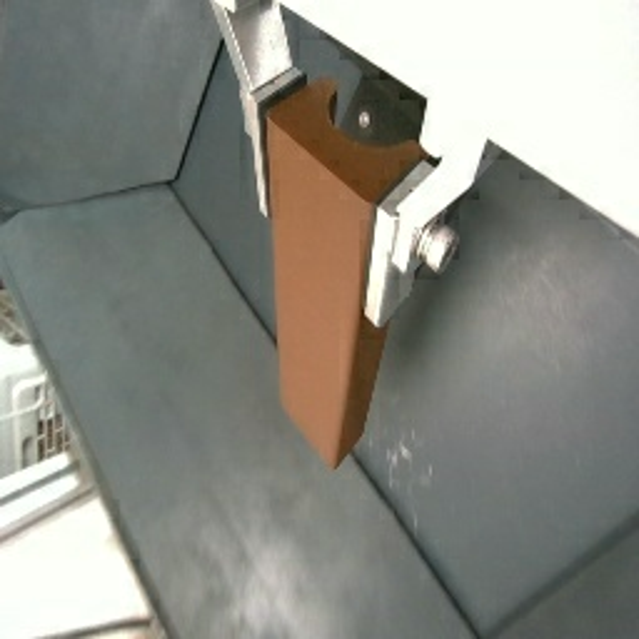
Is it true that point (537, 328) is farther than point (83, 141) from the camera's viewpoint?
No

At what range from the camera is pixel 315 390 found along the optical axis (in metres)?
0.20

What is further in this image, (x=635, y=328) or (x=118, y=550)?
(x=118, y=550)

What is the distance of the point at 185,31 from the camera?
1.371ft

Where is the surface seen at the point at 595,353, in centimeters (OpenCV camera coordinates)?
(20.2, 1.8, 27.5)

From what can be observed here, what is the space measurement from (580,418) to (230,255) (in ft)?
1.18

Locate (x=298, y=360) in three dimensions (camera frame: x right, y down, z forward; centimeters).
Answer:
(-0.7, 1.6, 19.6)

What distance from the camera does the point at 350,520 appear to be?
36.5 cm

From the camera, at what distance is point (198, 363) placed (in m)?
0.42

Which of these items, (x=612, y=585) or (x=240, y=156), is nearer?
(x=612, y=585)

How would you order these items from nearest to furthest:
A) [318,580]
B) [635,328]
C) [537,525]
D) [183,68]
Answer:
[635,328], [537,525], [318,580], [183,68]

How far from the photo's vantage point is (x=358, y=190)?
0.366 ft

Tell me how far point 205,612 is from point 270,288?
24.4 centimetres

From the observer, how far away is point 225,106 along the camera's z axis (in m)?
0.44

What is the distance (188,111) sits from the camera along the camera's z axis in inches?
17.89

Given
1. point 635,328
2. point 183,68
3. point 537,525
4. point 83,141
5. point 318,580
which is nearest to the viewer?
point 635,328

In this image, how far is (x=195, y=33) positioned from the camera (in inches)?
16.53

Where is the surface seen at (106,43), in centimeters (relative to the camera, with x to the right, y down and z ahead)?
(-22.4, -22.5, 41.9)

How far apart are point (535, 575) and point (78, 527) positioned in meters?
0.46

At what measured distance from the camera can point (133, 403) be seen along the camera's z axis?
409 mm

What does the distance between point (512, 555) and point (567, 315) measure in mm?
155

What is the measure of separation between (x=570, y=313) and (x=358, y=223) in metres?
0.24
